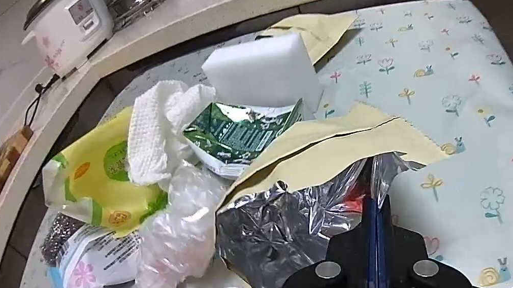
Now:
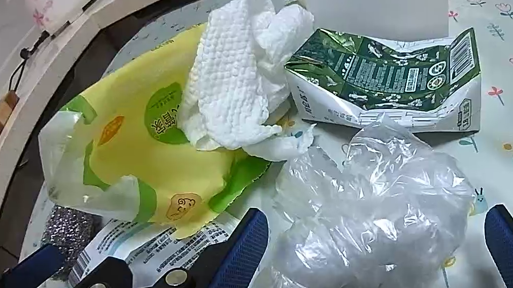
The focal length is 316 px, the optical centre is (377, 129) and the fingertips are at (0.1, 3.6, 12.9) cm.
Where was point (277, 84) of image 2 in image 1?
[183, 144]
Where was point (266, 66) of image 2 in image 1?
[173, 132]
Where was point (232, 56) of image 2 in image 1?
[146, 128]
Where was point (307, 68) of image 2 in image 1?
[195, 134]
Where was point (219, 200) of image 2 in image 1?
[145, 217]
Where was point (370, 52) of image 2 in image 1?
[245, 119]
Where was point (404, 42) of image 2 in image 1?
[274, 108]
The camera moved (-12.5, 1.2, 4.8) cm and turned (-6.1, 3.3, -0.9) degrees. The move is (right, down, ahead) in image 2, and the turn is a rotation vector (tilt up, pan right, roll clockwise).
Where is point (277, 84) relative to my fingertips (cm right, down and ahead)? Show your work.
In image 1: (183, 144)
Lens distortion: too large to triangulate
Depth: about 17.0 cm
Right of the camera: about -5.6 cm
Down from the camera: about -2.5 cm
From the fingertips = (right, down, depth) - fingertips = (-5.6, -2.5, 17.0) - (0.1, 3.6, 12.9) = (-5.7, -6.1, 4.1) cm
Is that point where the fingertips would close? no
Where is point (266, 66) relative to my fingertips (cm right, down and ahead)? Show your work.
In image 1: (173, 132)
Lens distortion: too large to triangulate
Depth: about 16.4 cm
Right of the camera: about -6.1 cm
Down from the camera: about -3.5 cm
From the fingertips = (right, down, depth) - fingertips = (-6.1, -3.5, 16.4) - (0.1, 3.6, 12.9) = (-6.2, -7.1, 3.5) cm
Is that point where the fingertips would close? no
